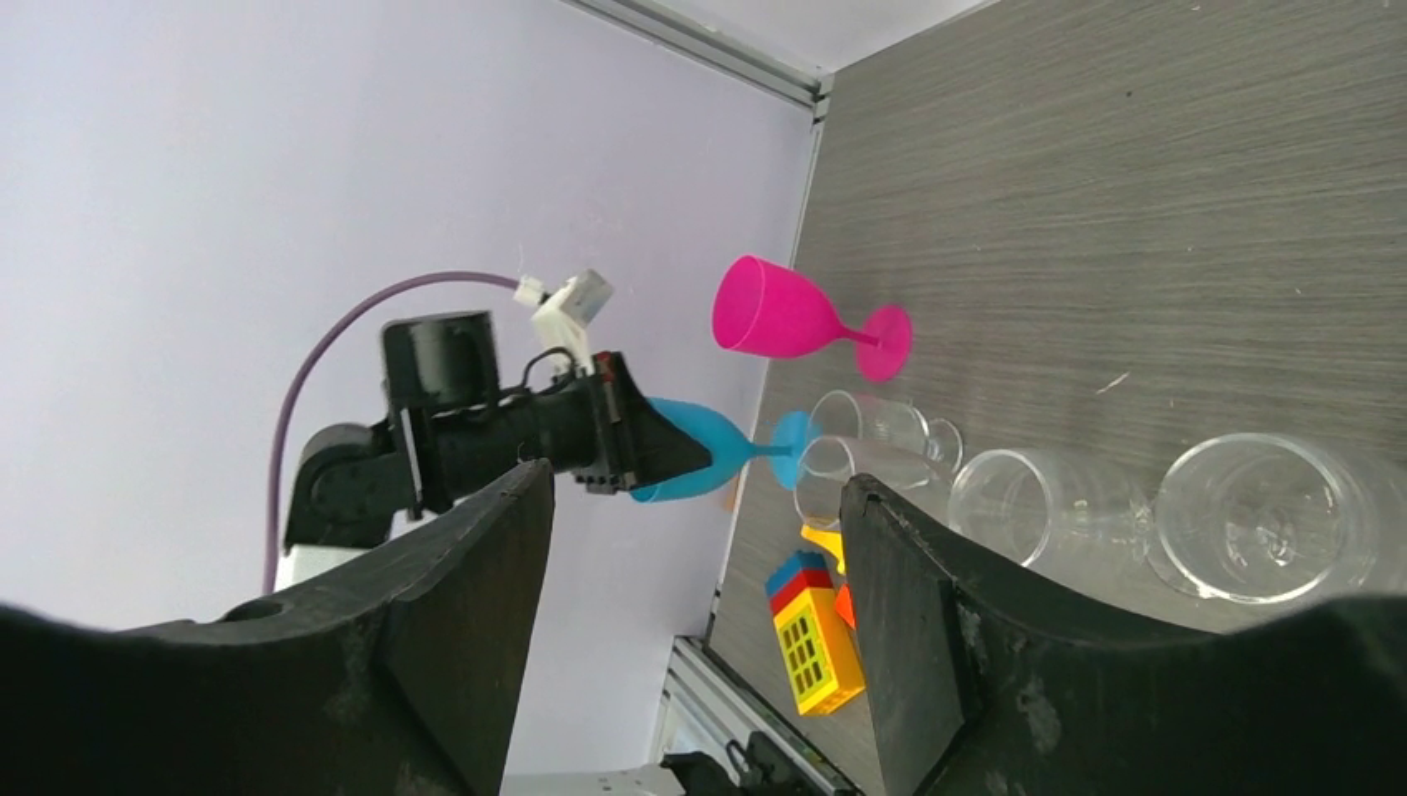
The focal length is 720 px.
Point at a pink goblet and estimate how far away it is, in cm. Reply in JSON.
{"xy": [774, 314], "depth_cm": 58.5}
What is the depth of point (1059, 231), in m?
0.537
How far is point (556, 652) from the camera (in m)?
0.865
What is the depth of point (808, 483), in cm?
61.4
